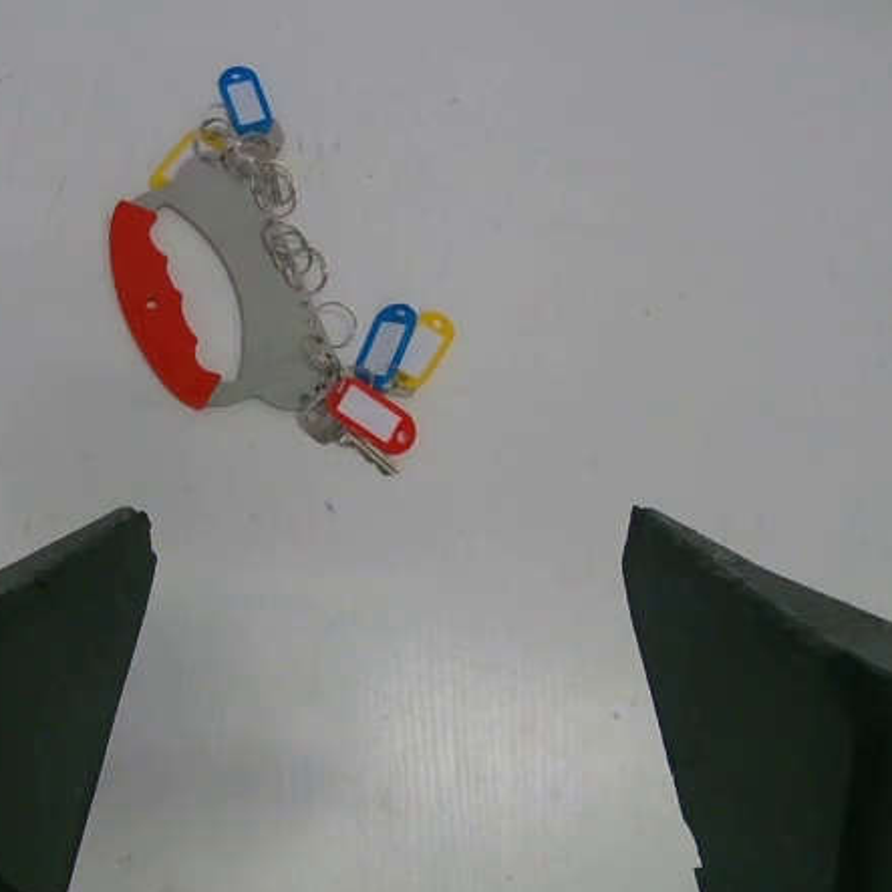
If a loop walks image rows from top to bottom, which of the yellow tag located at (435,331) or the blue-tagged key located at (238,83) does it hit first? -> the blue-tagged key
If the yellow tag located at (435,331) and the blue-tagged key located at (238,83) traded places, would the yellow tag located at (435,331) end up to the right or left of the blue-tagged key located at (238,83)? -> left
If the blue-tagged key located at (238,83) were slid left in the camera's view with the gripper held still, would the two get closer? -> no
